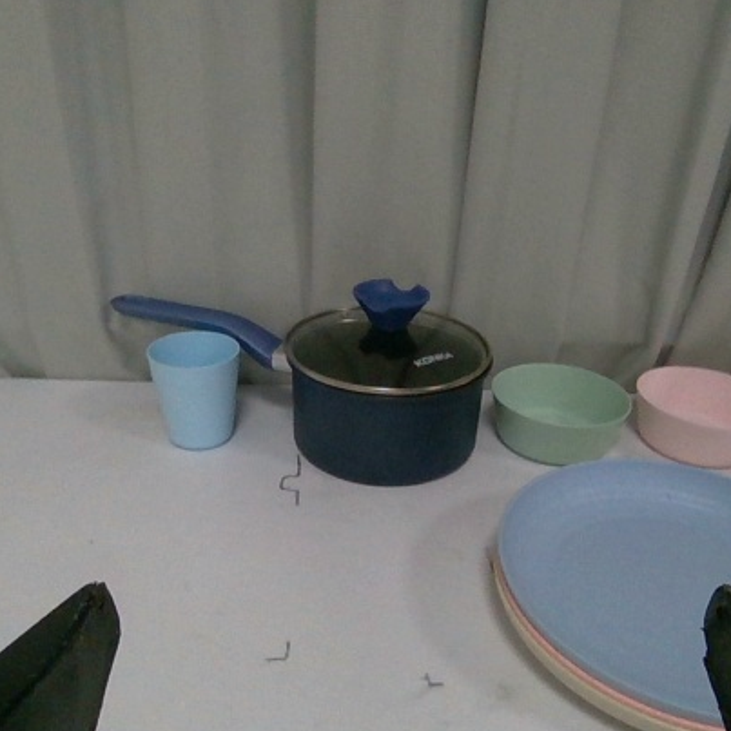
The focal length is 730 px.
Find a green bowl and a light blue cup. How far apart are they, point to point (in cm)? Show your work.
Green bowl: pixel (574, 409), depth ≈ 67.0 cm
Light blue cup: pixel (191, 363), depth ≈ 63.0 cm
Offset across the image ≈ 34.8 cm
Depth offset = 67.0 - 63.0 = 4.0 cm
Straight-line distance = sqrt(offset across the image^2 + depth offset^2) = sqrt(34.8^2 + 4.0^2) = 35.0 cm
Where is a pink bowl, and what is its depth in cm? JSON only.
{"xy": [702, 401], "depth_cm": 67.3}
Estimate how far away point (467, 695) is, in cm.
40.4
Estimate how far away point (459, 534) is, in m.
0.529
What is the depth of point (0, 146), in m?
0.576
